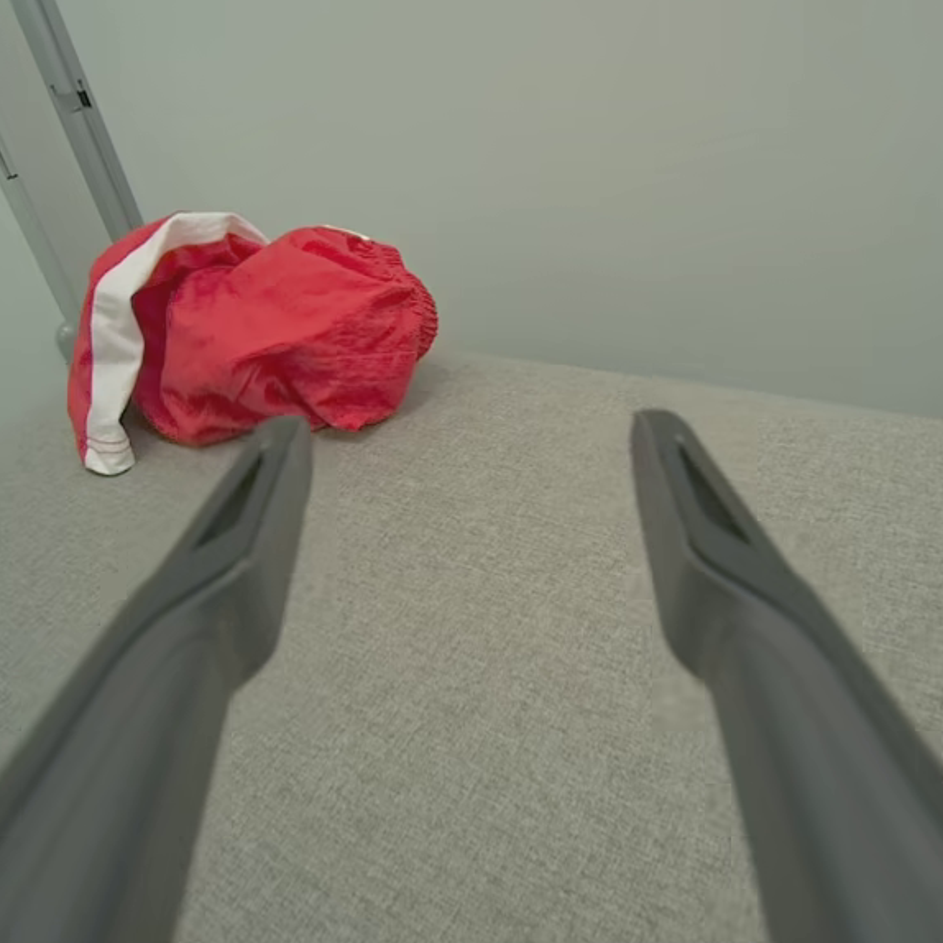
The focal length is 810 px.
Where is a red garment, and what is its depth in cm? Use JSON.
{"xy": [240, 329], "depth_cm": 39.5}
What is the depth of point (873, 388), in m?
0.582
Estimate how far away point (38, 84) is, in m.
0.837
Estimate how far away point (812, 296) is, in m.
0.567
